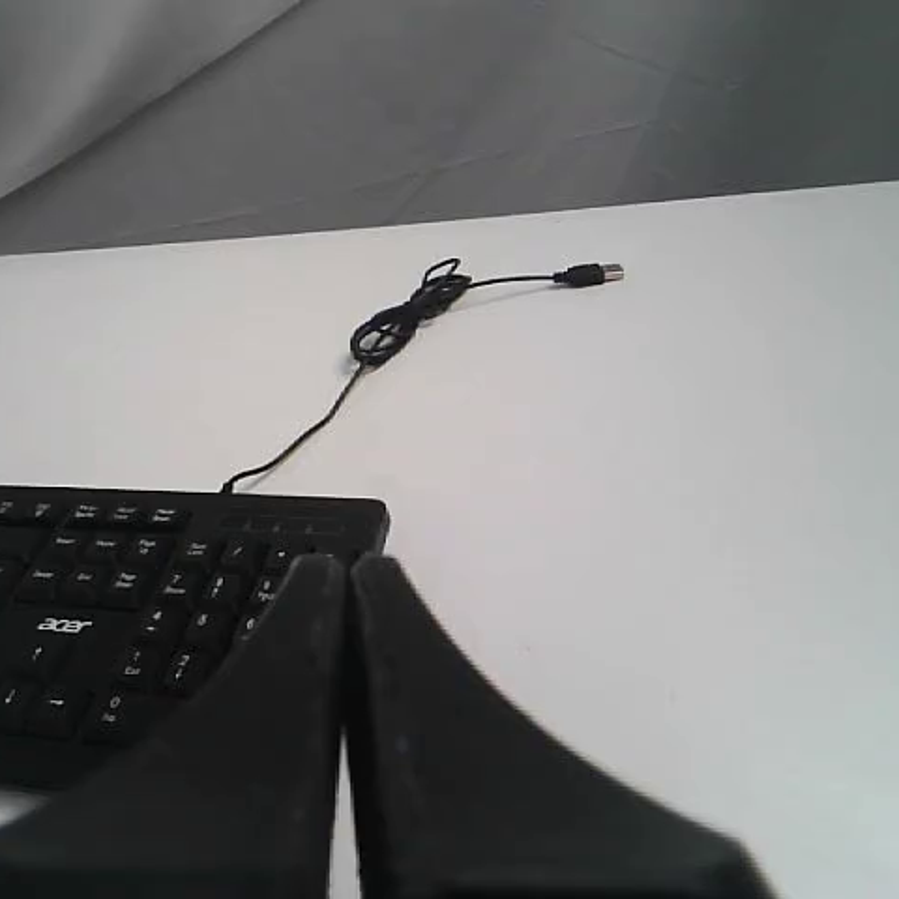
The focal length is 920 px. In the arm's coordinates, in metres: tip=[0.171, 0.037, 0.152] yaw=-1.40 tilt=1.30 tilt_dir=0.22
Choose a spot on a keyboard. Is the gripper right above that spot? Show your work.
Keyboard: pixel (19, 607)
Spot straight below the gripper: below the picture
Error right in the picture ≈ -0.153 m
Error up in the picture ≈ 0.177 m
Picture right, in the arm's axes = (cos(yaw), sin(yaw)) = (cos(-1.40), sin(-1.40)) = (0.170, -0.985)
Picture up, in the arm's axes = (-sin(yaw), cos(yaw)) = (0.985, 0.170)
Move = error right × picture right + error up × picture up = -0.153 × (0.170, -0.985) + 0.177 × (0.985, 0.170) = (0.148, 0.181) m
Target = tip + move = (0.171, 0.037) + (0.148, 0.181) = (0.319, 0.218) m
Length of the move = √(0.148² + 0.181²) = 0.234 m
Lined up (within 0.02 m)? 0.234 ≥ 0.02, so no
